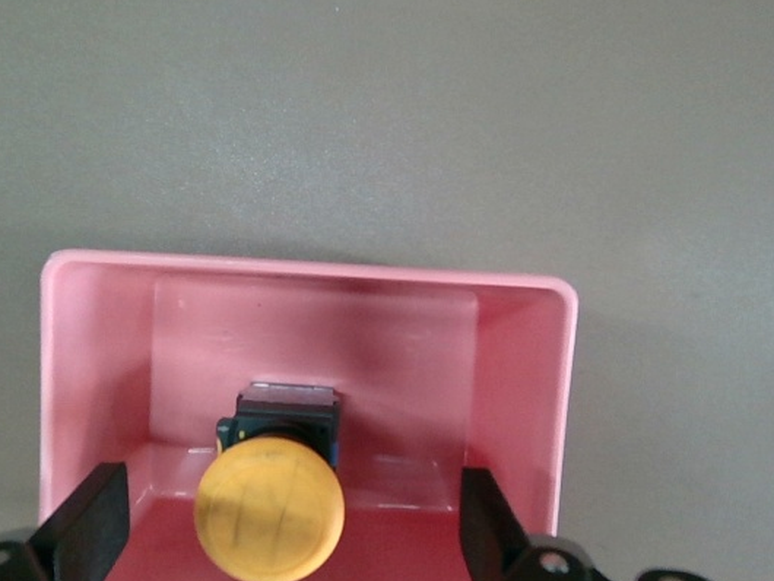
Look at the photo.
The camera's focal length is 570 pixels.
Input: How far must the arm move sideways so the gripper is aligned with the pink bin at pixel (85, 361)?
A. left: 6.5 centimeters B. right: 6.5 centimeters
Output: A. left: 6.5 centimeters
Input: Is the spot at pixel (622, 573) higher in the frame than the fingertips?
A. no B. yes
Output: A. no
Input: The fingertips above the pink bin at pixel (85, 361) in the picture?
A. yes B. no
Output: B. no
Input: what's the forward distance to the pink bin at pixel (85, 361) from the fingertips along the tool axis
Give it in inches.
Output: 0.4 inches
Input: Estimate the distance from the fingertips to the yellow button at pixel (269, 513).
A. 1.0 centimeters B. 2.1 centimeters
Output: B. 2.1 centimeters
